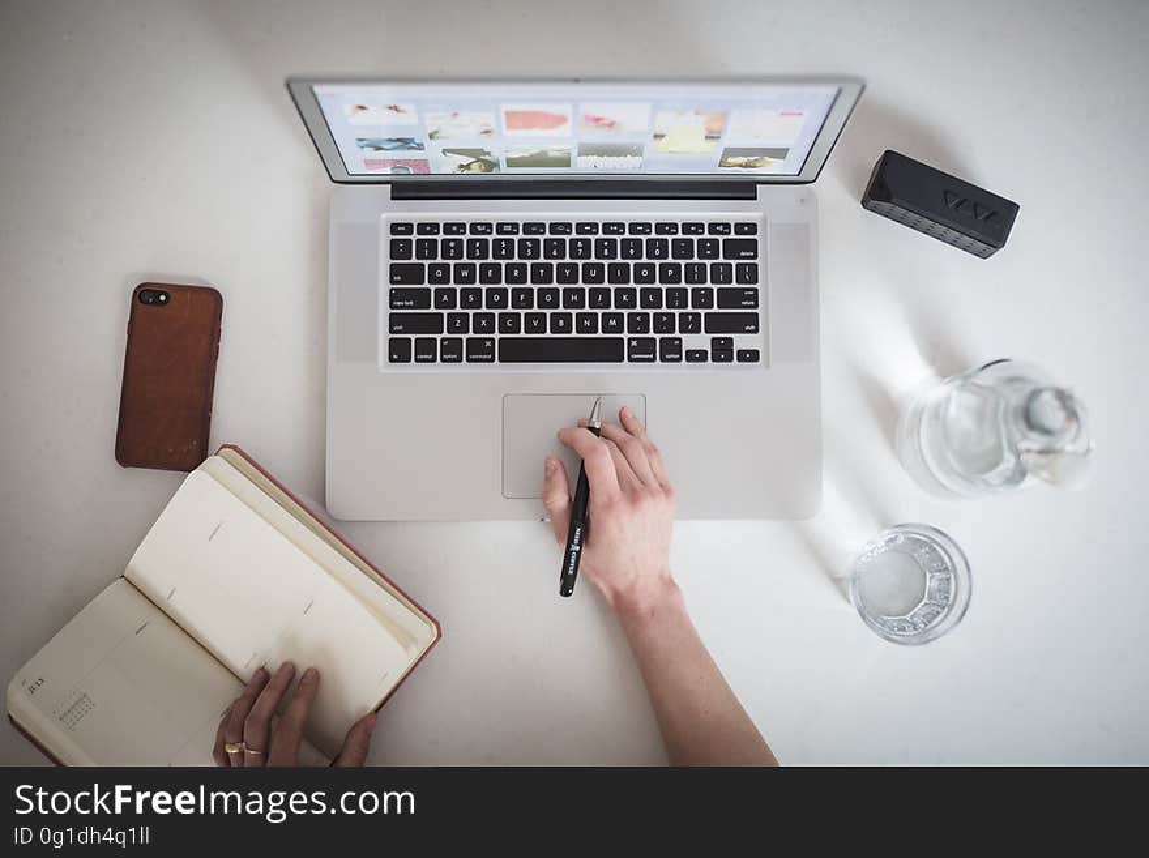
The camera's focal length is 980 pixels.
The z-distance from the camera to the laptop is 0.722 meters.
From the laptop keyboard at (x=572, y=291) to the open notebook at (x=220, y=631) it is 0.353 meters.
Looking through the camera, the pen at (x=580, y=512) is about 0.711 meters away.
distance from the laptop at (x=569, y=285) to the notebook page at (x=264, y=605) is roughly 0.319 meters
